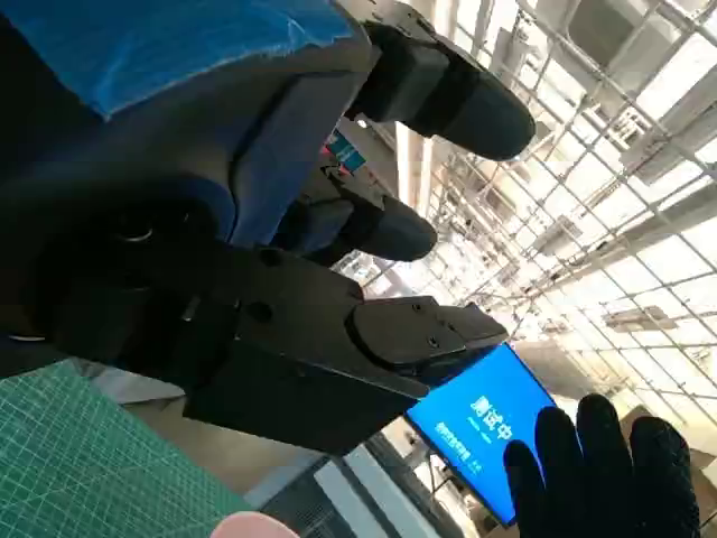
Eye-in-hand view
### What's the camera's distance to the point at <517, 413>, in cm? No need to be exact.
128 cm.

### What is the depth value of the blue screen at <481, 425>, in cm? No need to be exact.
126 cm.

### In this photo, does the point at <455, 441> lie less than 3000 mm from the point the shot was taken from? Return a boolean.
True

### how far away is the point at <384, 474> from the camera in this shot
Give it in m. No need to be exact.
1.07 m.

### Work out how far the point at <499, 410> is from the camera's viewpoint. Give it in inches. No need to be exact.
50 in.

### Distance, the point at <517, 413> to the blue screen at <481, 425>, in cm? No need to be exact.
12 cm.

